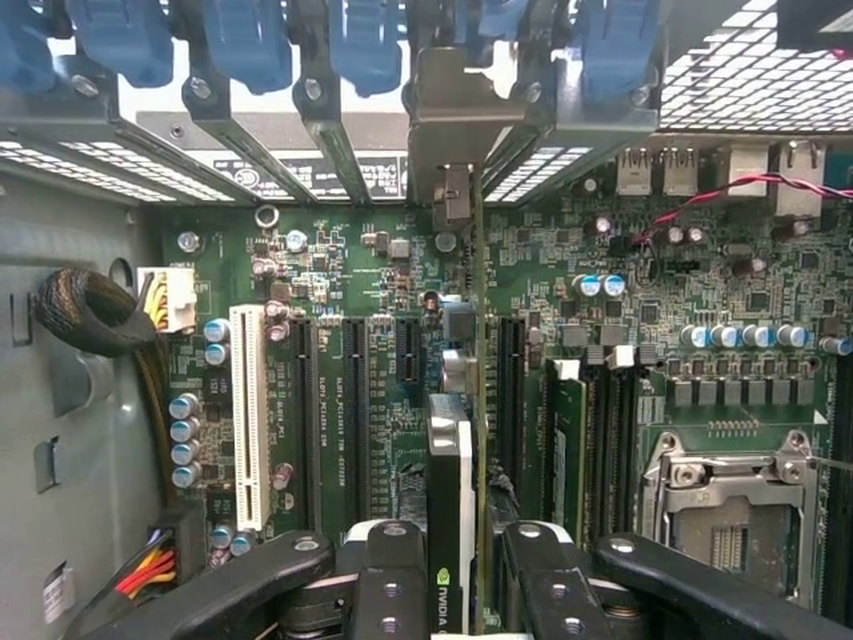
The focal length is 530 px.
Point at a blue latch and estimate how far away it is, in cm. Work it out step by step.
Pixel: (361, 40)
Edges: (331, 49), (400, 47)
Size in the image = sqrt((400 - 331)**2 + (49 - 47)**2) = 69 px
Real size ~ 1.2 cm
Distance from the camera = focal length * real size / size in the image = 530 * 1.2 / 69 = 9.2 cm
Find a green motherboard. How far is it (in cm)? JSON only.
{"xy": [335, 267], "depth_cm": 20.7}
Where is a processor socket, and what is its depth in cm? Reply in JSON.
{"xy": [727, 512], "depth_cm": 21.8}
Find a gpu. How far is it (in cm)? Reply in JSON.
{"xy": [452, 507], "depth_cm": 12.4}
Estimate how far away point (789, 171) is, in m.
0.182
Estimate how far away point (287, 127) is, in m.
0.205
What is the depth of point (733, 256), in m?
0.212
